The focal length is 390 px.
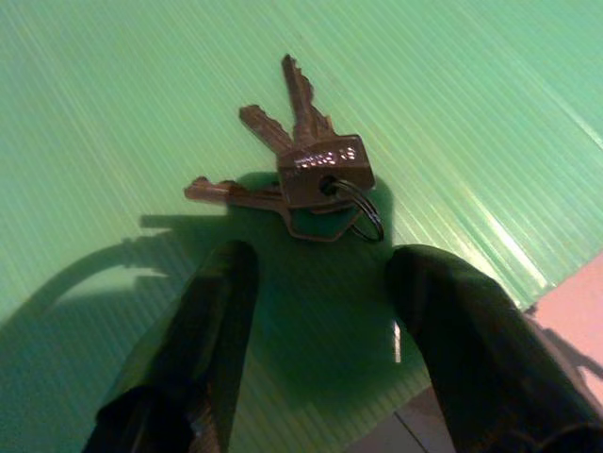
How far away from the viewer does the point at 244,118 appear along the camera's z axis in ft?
0.40

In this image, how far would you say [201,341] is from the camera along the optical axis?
63 millimetres

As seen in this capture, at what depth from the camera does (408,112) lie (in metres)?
0.12

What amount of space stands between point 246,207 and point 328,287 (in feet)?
0.12

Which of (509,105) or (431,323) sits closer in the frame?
(431,323)

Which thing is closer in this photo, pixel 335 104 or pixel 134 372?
pixel 134 372

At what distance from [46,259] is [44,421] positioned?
0.05 metres

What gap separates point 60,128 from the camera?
134 millimetres

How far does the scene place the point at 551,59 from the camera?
123mm

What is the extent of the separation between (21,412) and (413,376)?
11.8 cm

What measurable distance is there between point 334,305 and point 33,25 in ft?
0.49

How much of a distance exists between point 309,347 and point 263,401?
0.063ft

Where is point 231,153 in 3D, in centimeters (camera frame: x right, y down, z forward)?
(-2.5, -2.4, 12.4)

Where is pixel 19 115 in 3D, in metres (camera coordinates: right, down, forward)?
(-0.104, -0.040, 0.136)

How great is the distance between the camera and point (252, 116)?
0.402ft

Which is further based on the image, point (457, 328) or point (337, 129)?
point (337, 129)

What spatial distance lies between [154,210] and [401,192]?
0.08 meters

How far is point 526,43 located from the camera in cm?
12.5

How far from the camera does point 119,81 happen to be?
0.440 feet

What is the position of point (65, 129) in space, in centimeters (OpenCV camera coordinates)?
(-8.5, -3.4, 13.4)

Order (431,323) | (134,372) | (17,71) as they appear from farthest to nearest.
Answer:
(17,71), (431,323), (134,372)

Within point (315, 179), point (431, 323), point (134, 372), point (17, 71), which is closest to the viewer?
point (134, 372)

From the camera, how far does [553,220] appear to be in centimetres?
11.3
